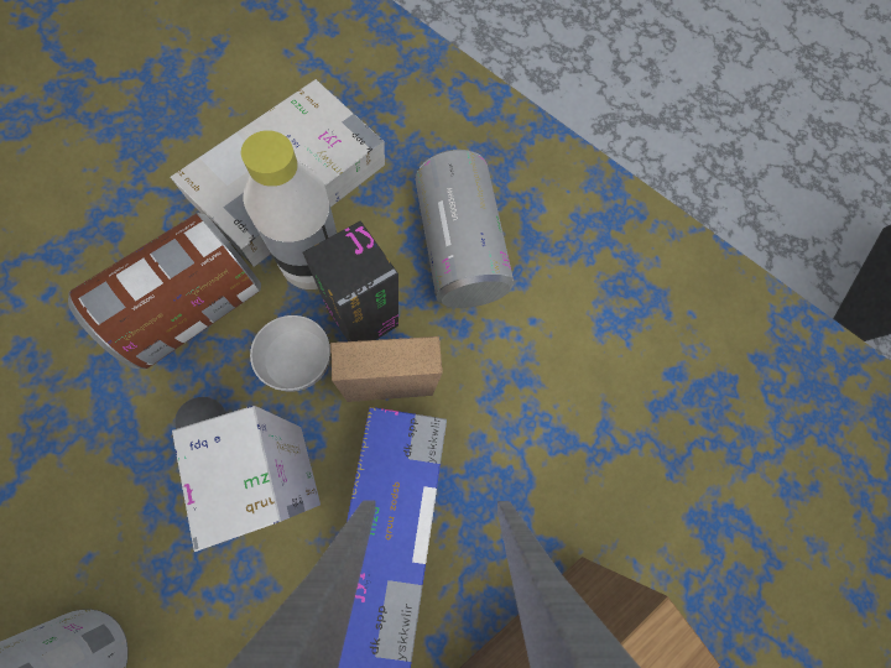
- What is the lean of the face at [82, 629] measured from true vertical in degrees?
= 0
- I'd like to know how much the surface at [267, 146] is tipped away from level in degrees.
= 0
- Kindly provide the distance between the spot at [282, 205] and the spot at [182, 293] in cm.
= 10.4
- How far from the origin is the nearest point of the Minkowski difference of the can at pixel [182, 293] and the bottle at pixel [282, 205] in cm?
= 2.0
